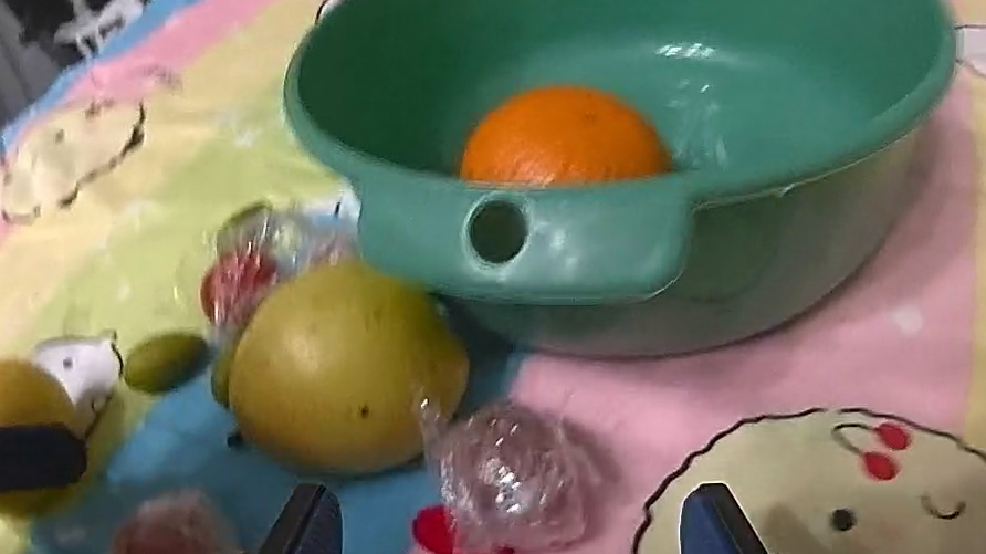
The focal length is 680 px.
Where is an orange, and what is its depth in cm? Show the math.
Pixel: (559, 134)
Opposite edges: (470, 136), (659, 136)
Span in the image = 659 - 470 = 189 px
Real span ~ 5.6 cm
Depth = focal length * real span / span in the image = 680 * 5.6 / 189 = 20.1 cm
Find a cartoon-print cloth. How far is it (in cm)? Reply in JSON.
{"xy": [922, 439], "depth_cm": 15.0}
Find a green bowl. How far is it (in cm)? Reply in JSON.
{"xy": [787, 54], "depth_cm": 25.1}
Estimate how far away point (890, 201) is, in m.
0.159
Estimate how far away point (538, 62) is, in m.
0.292
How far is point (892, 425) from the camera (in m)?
0.155
